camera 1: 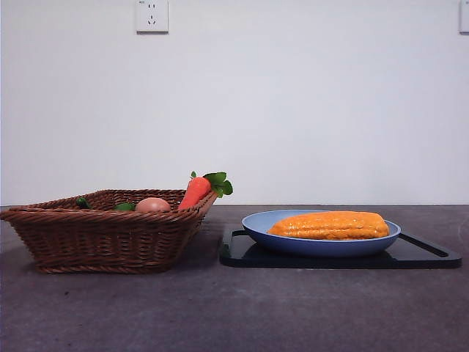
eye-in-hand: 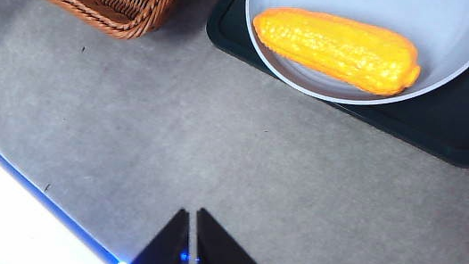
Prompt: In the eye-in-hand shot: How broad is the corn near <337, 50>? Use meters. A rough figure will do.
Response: 0.05

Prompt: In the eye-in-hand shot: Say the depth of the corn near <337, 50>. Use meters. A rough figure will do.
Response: 0.31

